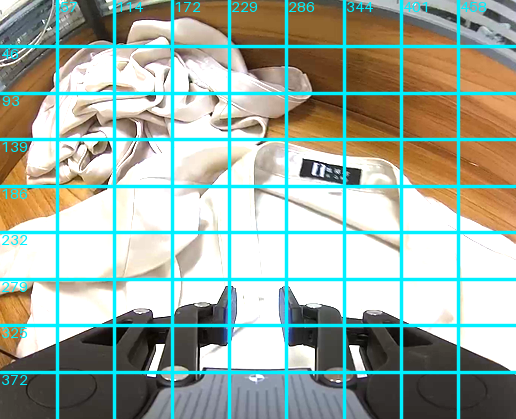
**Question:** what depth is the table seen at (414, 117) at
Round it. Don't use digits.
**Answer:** twenty-seven centimetres

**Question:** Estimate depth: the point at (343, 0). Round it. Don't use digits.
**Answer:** twenty-one centimetres

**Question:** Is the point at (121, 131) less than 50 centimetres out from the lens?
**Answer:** yes

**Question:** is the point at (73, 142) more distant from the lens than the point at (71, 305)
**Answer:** yes

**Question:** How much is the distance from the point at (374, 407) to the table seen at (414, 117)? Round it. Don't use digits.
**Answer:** thirty-one centimetres

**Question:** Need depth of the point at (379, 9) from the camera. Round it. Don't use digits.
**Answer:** twenty centimetres

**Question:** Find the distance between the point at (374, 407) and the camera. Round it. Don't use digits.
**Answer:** four centimetres

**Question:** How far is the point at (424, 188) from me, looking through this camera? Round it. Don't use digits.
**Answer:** twenty-four centimetres

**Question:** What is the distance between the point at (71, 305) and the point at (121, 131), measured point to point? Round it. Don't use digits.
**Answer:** twenty-one centimetres

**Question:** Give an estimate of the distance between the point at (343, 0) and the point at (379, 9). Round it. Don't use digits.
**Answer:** four centimetres

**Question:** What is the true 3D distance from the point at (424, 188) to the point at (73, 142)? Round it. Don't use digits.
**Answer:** forty-three centimetres

